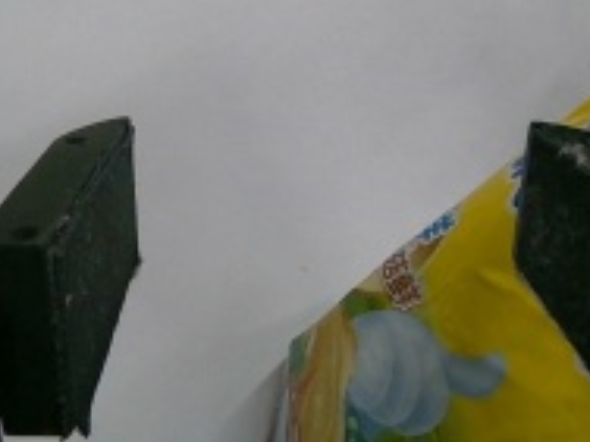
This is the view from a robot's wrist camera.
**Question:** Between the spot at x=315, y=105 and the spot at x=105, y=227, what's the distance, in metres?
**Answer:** about 0.204 metres

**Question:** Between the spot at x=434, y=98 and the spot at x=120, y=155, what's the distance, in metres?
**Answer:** about 0.243 metres

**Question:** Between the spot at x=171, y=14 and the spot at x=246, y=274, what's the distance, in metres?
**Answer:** about 0.114 metres

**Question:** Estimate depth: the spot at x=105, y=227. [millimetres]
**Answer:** about 90 millimetres

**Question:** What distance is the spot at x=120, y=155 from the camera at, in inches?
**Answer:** about 3.8 inches

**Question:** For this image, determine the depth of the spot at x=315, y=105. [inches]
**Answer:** about 11.2 inches

